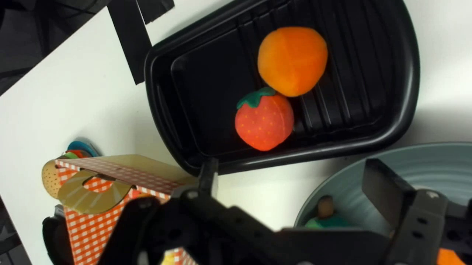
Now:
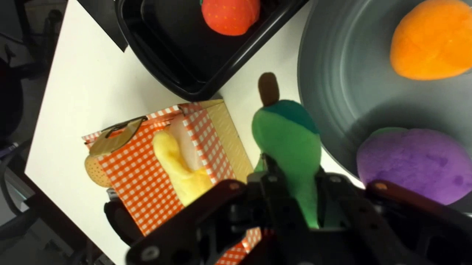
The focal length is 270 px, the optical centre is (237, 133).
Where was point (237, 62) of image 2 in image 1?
[247, 166]
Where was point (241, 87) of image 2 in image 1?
[238, 177]
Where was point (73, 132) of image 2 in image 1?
[43, 121]
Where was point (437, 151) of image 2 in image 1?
out of view
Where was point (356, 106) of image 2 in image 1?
hidden
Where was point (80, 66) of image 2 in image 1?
[82, 71]
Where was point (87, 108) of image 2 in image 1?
[71, 109]
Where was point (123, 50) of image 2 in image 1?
[136, 82]
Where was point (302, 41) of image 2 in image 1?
[318, 191]
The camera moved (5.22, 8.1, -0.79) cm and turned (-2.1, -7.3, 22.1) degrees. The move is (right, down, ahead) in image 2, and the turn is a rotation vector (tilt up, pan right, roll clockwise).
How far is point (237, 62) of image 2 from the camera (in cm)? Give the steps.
In image 1: (247, 166)
Lens distortion: small
Corrected for the turn = (247, 166) rotated by (2.1, 7.3, -22.1) degrees = (291, 144)
Parallax in y = 144 − 62 = 82 px
Pixels from centre = 144 − 133 = 11 px
Depth = (focal length × move down − pixels from centre × move ahead) ÷ parallax = (270 × 8.1 − 11 × (-0.79)) ÷ 82 = (2187 − (-8.69)) ÷ 82 = 2195.69 ÷ 82 = 26.8 cm
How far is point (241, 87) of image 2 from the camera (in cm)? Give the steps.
In image 1: (238, 177)
Lens distortion: small
Corrected for the turn = (238, 177) rotated by (2.1, 7.3, -22.1) degrees = (286, 157)
Parallax in y = 157 − 87 = 70 px
Pixels from centre = 157 − 133 = 24 px
Depth = (focal length × move down − pixels from centre × move ahead) ÷ parallax = (270 × 8.1 − 24 × (-0.79)) ÷ 70 = (2187 − (-18.96)) ÷ 70 = 2205.96 ÷ 70 = 31.5 cm
